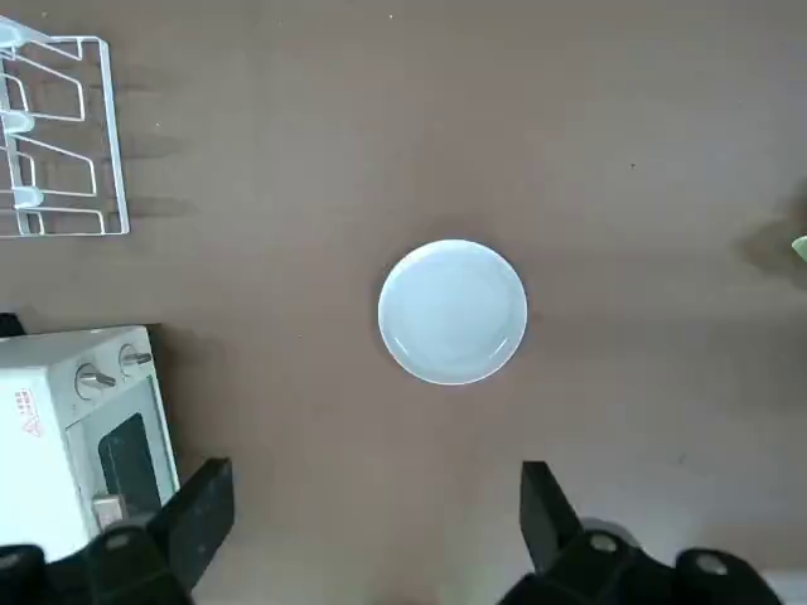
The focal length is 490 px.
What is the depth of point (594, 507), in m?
0.683
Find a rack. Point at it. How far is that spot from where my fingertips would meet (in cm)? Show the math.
Where the fingertips would meet: at (379, 468), depth ≈ 15.6 cm
Rack: at (88, 207), depth ≈ 61.7 cm
Ahead = object depth - fingertip depth = 61.7 - 15.6 = 46.1 cm
Right of the fingertips ≈ -39.4 cm
Down from the fingertips ≈ -18.1 cm
Distance = √(ahead² + right² + down²) = √(46.1² + (-39.4)² + (-18.1)²) = 63.3 cm
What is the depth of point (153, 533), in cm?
10.5
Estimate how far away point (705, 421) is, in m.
0.653
